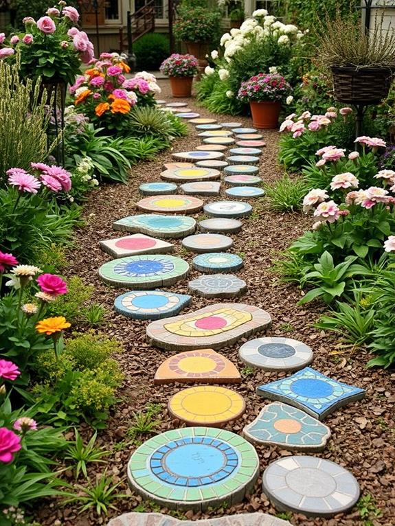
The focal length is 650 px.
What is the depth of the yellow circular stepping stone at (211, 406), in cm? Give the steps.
Edge pixels: (168, 406), (245, 406)
True span ~ 33.5 cm
Span in the image = 245 - 168 = 77 px
Distance = focal length * true span / span in the image = 650 * 33.5 / 77 = 282.8 cm
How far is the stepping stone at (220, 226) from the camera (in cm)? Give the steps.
Edge pixels: (198, 224), (241, 227)
True span ~ 33.9 cm
Span in the image = sqrt((241 - 198)**2 + (227 - 224)**2) = 43 px
Distance = focal length * true span / span in the image = 650 * 33.9 / 43 = 512.4 cm
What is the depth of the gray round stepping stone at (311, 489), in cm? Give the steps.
Edge pixels: (262, 477), (359, 496)
True span ~ 35.1 cm
Span in the image = sqrt((359 - 262)**2 + (496 - 477)**2) = 99 px
Distance = focal length * true span / span in the image = 650 * 35.1 / 99 = 230.5 cm
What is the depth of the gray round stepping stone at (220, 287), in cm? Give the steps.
Edge pixels: (187, 286), (246, 285)
True span ~ 36.2 cm
Span in the image = sqrt((246 - 187)**2 + (286 - 285)**2) = 59 px
Distance = focal length * true span / span in the image = 650 * 36.2 / 59 = 398.8 cm
